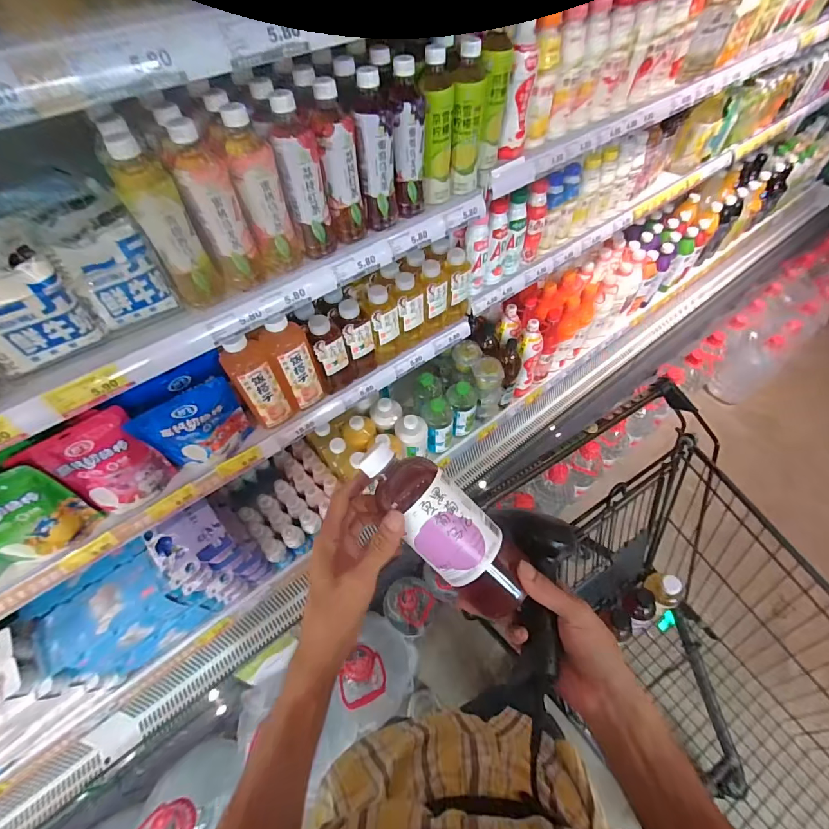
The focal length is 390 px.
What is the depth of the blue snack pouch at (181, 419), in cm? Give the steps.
Edge pixels: (131, 435), (230, 384)
Actual size ≈ 20.4 cm
Size in pixels = √((230 − 131)² + (435 − 384)²) = 111 px
Distance from the camera = focal length × actual size / size in pixels = 390 × 20.4 / 111 = 71.7 cm
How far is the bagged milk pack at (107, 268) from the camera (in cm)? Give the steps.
Edge pixels: (86, 218), (151, 318)
Actual size ≈ 15.4 cm
Size in pixels = √((151 − 86)² + (318 − 218)²) = 119 px
Distance from the camera = focal length × actual size / size in pixels = 390 × 15.4 / 119 = 50.5 cm
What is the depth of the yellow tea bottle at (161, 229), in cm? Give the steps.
Edge pixels: (101, 130), (208, 305)
Actual size ≈ 26.2 cm
Size in pixels = √((208 − 101)² + (305 − 130)²) = 205 px
Distance from the camera = focal length × actual size / size in pixels = 390 × 26.2 / 205 = 49.8 cm
